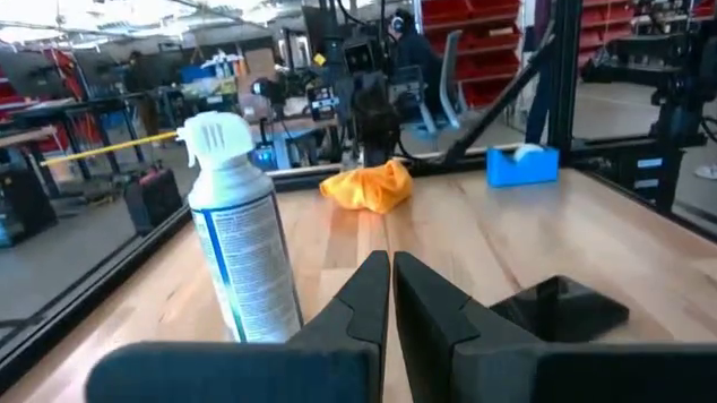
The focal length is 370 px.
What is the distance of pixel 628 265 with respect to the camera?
39.6cm

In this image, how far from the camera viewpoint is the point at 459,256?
45.9 cm

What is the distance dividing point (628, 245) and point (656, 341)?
168 millimetres

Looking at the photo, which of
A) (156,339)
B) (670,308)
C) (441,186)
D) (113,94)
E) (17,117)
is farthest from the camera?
(113,94)

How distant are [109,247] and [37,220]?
114.9cm

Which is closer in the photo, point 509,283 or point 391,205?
point 509,283

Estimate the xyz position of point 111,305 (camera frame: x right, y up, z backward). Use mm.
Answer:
(-308, -129, -453)

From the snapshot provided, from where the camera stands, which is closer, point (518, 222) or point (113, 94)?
point (518, 222)

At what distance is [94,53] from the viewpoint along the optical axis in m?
4.213

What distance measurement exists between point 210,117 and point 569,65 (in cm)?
67.3

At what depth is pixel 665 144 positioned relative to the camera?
72.6cm

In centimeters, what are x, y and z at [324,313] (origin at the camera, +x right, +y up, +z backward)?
(-0.6, -2.0, -6.6)

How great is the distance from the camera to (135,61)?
4.436m

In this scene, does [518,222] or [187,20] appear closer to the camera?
[518,222]

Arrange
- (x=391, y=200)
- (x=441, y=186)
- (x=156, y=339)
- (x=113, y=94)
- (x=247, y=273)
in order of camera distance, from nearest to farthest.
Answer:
(x=247, y=273) → (x=156, y=339) → (x=391, y=200) → (x=441, y=186) → (x=113, y=94)

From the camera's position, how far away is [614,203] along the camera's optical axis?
1.774 feet

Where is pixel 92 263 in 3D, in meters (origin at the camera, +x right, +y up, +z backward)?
(-1.861, -0.431, -2.534)

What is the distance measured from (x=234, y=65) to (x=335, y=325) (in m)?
5.057

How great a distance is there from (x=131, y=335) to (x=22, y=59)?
4.750 meters

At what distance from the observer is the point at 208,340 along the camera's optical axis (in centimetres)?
37.6

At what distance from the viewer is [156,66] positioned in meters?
4.499

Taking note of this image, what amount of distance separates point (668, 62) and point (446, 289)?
92.3cm

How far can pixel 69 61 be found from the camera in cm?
399.8
